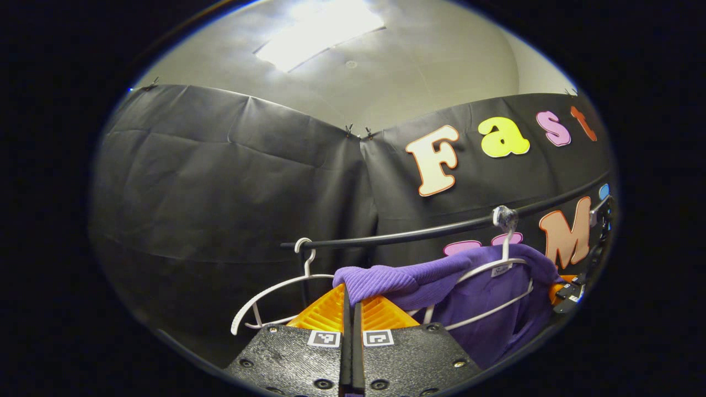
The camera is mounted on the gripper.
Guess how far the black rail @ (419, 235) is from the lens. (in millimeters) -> 234 mm
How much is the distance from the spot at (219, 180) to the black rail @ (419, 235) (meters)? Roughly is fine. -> 0.47 m
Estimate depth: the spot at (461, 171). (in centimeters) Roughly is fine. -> 59 cm
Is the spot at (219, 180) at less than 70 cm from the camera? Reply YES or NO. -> YES
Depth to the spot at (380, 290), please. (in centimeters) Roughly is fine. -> 11 cm
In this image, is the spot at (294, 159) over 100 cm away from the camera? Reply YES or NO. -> NO
